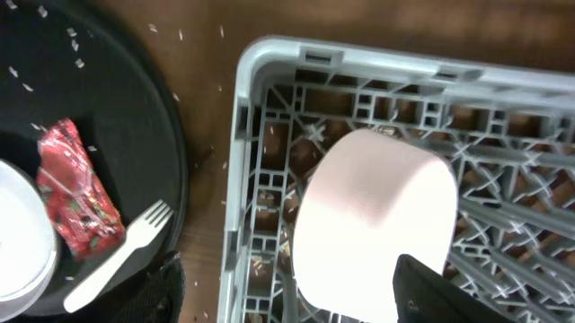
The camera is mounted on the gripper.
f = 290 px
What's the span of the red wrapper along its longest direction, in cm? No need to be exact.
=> 13
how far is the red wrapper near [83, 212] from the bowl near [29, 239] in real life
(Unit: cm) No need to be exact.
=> 8
